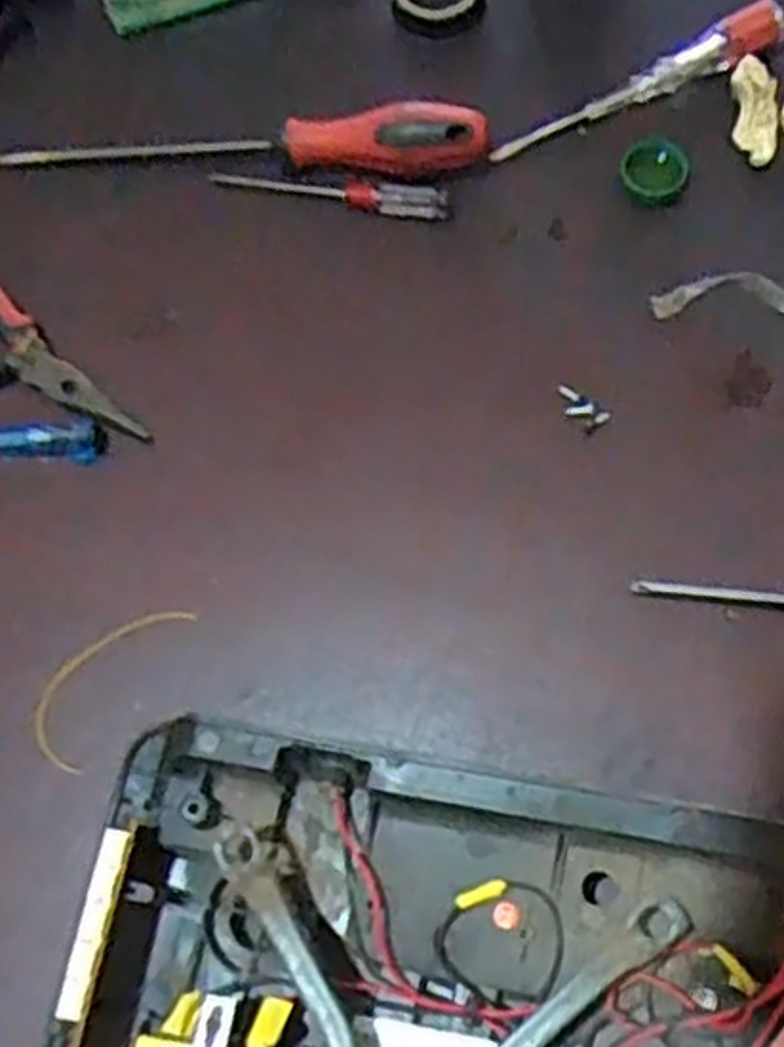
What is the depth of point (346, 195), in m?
0.580
